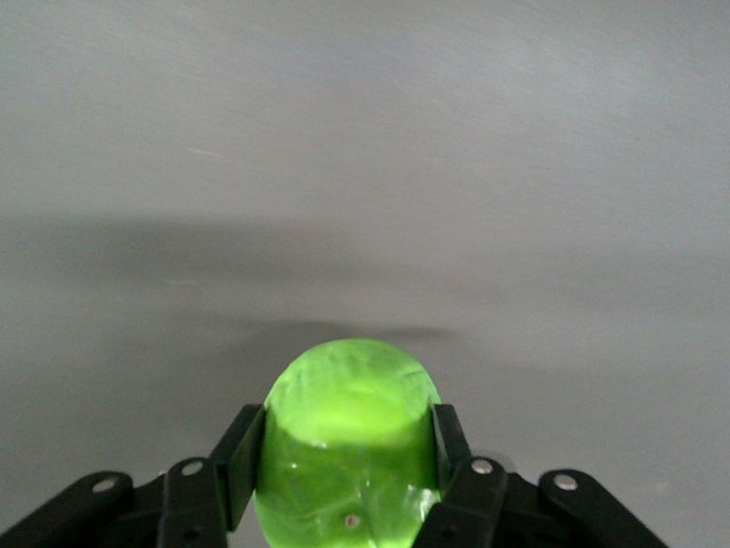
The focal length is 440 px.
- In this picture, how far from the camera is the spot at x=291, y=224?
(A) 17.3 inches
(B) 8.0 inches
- (B) 8.0 inches
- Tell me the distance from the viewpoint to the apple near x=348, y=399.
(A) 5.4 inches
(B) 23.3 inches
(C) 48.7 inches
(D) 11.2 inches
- (A) 5.4 inches
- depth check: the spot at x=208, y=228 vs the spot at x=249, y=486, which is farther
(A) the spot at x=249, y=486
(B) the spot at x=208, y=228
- (B) the spot at x=208, y=228
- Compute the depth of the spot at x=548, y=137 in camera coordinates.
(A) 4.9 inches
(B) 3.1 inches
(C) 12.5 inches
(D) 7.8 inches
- (D) 7.8 inches
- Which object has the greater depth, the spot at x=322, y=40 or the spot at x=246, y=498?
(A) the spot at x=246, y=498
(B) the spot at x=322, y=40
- (B) the spot at x=322, y=40
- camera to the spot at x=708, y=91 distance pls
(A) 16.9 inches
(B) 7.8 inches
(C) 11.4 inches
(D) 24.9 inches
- (B) 7.8 inches
